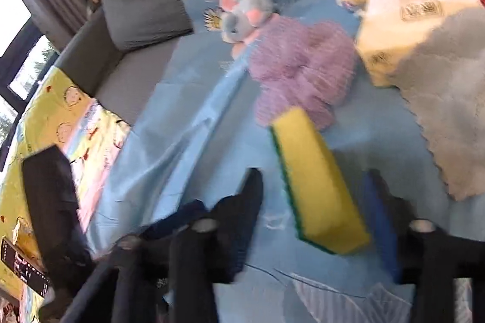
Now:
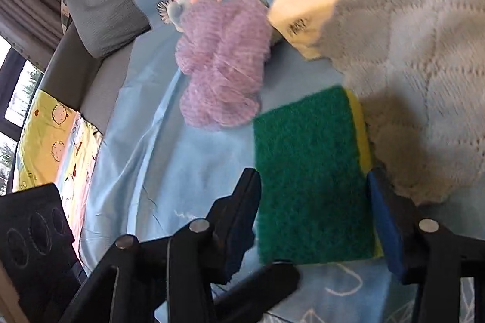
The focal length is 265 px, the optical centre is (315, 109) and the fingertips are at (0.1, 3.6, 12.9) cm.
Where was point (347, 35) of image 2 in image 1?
[418, 72]
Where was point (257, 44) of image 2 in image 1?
[346, 65]
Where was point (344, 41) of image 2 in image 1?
[415, 76]
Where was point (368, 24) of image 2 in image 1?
[436, 66]
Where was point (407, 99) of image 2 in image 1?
[460, 122]
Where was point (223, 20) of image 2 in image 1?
[308, 40]
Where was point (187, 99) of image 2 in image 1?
[266, 103]
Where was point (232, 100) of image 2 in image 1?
[313, 109]
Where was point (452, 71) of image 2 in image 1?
out of view
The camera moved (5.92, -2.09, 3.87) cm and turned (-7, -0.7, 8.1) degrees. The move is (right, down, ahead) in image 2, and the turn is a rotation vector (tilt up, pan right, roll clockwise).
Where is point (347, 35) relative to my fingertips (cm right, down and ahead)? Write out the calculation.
In image 1: (418, 72)
Lens distortion: too large to triangulate
Depth ≈ 15.6 cm
Right of the camera = (x − centre x) × depth / focal length = (347 − 315) × 15.6 / 265 = 1.9 cm
Down from the camera = (y − centre y) × depth / focal length = (35 − 109) × 15.6 / 265 = -4.4 cm
From the fingertips = (right, down, depth) − fingertips = (1.9, -4.4, 15.6) − (0.1, 3.6, 12.9) = (1.8, -8.0, 2.7) cm
If I closed now, would that point be between the fingertips? no
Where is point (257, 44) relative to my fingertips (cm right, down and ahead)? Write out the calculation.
In image 1: (346, 65)
Lens distortion: small
Without the rotation = (346, 65) rotated by (7, 0.7, -8.1) degrees = (341, 27)
Parallax in x = 341 − 257 = 84 px
Pixels from centre = 341 − 315 = 26 px
Depth = (focal length × move right − pixels from centre × move ahead) / parallax = (265 × 5.92 − 26 × 3.87) / 84 = (1568.8 − 100.62) / 84 = 1468.18 / 84 = 17.5 cm
Right of the camera = (x − centre x) × depth / focal length = (257 − 315) × 17.5 / 265 = -3.8 cm
Down from the camera = (y − centre y) × depth / focal length = (44 − 109) × 17.5 / 265 = -4.3 cm
From the fingertips = (right, down, depth) − fingertips = (-3.8, -4.3, 17.5) − (0.1, 3.6, 12.9) = (-3.9, -7.9, 4.6) cm
If I closed now, would that point be between the fingertips? no
